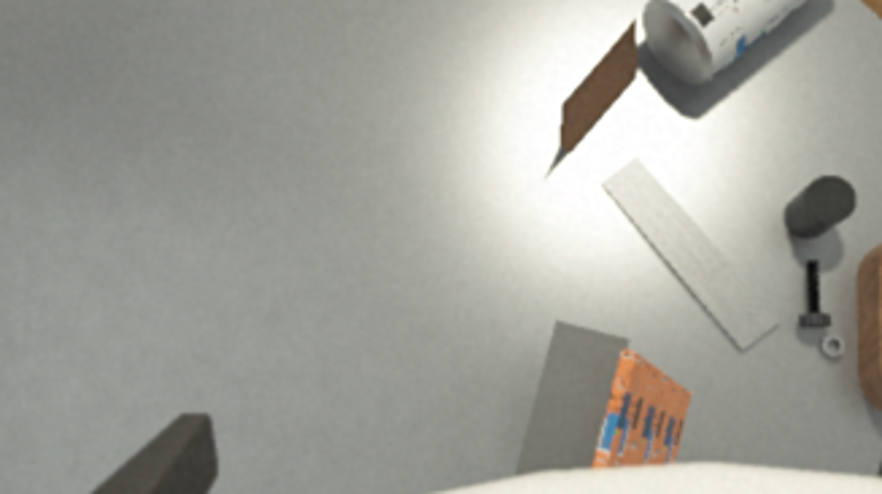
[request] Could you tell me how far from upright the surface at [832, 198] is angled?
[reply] 90 deg
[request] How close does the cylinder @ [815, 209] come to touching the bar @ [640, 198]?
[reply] 1.8 inches
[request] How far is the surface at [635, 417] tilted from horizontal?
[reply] 67 deg
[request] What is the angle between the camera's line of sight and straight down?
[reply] 16 deg
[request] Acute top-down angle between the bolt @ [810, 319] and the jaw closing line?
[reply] 89 deg
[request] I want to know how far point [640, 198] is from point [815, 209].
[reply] 4.3 inches
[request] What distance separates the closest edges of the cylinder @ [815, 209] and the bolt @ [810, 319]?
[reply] 0.7 inches
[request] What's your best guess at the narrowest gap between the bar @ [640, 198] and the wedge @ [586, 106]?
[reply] 1.2 inches
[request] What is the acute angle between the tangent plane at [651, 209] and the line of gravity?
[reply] 90 deg
